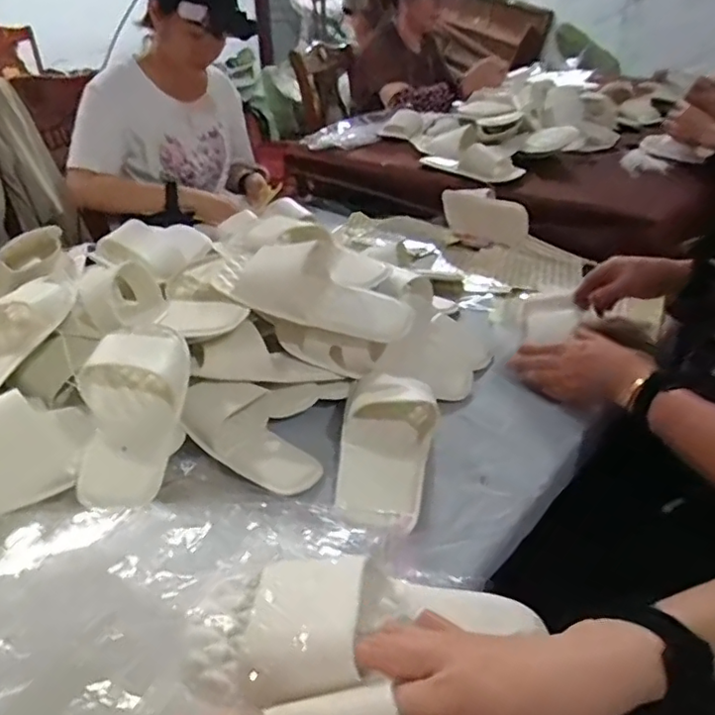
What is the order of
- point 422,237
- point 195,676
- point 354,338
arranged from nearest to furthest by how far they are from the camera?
point 195,676, point 354,338, point 422,237

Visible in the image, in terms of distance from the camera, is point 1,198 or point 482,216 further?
point 1,198

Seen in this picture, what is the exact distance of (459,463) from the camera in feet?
2.142

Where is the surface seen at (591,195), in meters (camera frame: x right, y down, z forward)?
(0.459, -0.318, 1.153)

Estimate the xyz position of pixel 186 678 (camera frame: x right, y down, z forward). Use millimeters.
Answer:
(-110, 206, 378)

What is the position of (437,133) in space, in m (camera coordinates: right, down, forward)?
(0.179, -0.503, 1.320)

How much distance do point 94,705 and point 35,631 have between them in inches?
3.16

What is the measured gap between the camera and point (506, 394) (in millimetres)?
770

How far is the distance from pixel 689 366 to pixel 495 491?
0.297m

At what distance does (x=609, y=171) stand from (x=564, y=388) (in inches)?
27.19

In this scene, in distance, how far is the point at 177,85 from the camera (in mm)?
1231

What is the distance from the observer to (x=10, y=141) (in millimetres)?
1289

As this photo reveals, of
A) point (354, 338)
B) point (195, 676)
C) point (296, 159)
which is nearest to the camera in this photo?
point (195, 676)

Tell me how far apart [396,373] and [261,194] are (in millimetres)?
699

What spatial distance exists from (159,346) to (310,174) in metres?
0.884

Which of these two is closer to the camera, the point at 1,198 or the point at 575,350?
the point at 575,350

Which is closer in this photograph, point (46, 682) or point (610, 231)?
point (46, 682)

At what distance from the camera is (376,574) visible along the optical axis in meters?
0.442

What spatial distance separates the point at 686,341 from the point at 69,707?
2.617 ft

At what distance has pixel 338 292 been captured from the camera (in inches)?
29.24

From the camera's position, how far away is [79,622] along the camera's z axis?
0.418 metres

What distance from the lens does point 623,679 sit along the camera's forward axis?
324 millimetres

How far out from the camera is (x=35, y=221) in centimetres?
136.5
